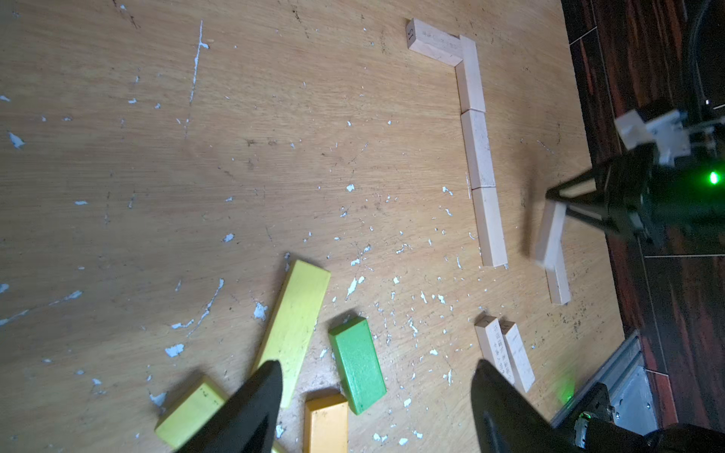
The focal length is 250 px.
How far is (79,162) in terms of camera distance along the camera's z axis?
141 mm

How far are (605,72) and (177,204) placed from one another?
2.556ft

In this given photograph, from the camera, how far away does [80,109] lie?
14.4 centimetres

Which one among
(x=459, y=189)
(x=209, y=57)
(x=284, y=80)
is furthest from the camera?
(x=459, y=189)

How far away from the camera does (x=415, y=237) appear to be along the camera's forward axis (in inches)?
10.24

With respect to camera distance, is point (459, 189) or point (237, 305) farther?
point (459, 189)

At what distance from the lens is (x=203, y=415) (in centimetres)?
14.7

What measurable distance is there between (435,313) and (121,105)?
11.29 inches

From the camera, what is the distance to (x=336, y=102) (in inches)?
9.02

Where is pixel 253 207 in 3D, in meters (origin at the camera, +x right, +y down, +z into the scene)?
(-0.085, -0.014, 0.185)

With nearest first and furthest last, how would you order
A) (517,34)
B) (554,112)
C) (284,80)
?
1. (284,80)
2. (517,34)
3. (554,112)

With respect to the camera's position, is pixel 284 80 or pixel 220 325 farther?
pixel 284 80

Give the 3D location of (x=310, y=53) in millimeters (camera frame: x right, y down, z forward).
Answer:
(-52, -143, 221)

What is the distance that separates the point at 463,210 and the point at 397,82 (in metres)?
0.154

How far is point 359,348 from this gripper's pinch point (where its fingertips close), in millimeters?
111

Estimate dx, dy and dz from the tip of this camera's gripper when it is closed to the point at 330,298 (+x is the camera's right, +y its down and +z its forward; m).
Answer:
(-0.033, 0.002, 0.112)

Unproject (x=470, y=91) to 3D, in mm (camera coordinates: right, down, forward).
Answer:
(123, -158, 312)

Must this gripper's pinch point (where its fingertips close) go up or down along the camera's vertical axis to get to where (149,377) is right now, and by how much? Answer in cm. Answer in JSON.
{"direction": "down", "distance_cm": 3.0}

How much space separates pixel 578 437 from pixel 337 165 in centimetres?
46.8

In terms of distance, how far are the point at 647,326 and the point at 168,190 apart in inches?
32.00

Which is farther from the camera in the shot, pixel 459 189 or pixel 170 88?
pixel 459 189

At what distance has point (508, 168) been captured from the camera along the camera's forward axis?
0.362 meters

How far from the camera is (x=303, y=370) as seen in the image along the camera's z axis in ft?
0.625

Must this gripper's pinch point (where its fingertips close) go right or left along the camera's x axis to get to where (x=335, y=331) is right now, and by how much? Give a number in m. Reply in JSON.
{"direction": "left", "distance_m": 0.027}

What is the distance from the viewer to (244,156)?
0.185 meters

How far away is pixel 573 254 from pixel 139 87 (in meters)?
0.579

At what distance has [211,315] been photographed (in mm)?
165
